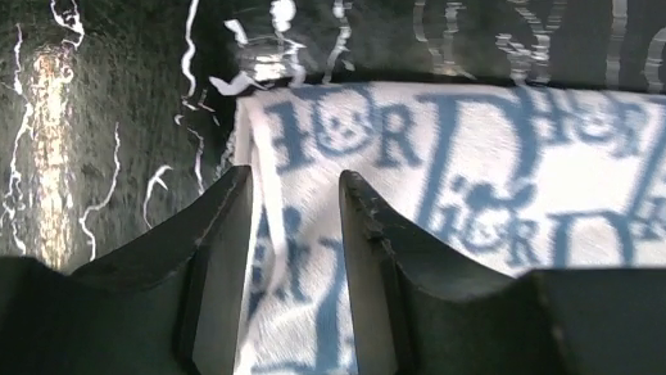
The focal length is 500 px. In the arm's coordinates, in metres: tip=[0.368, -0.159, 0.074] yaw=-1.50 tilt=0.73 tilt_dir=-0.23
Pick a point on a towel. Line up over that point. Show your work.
Towel: at (526, 179)
Going straight down, the gripper lands at: (273, 158)
Gap right in the picture ≈ 0.107 m
Gap up in the picture ≈ -0.015 m
Picture right, in the arm's axes = (cos(yaw), sin(yaw)) = (cos(-1.50), sin(-1.50)) = (0.071, -0.997)
Picture up, in the arm's axes = (-sin(yaw), cos(yaw)) = (0.997, 0.071)
Move = gap right × picture right + gap up × picture up = 0.107 × (0.071, -0.997) + (-0.015) × (0.997, 0.071) = (-0.007, -0.108) m
Target = tip + move = (0.368, -0.159) + (-0.007, -0.108) = (0.361, -0.267) m
Length of the move = √((-0.007)² + (-0.108)²) = 0.108 m
Lined up already (within 0.02 m)? 0.108 ≥ 0.02, so no
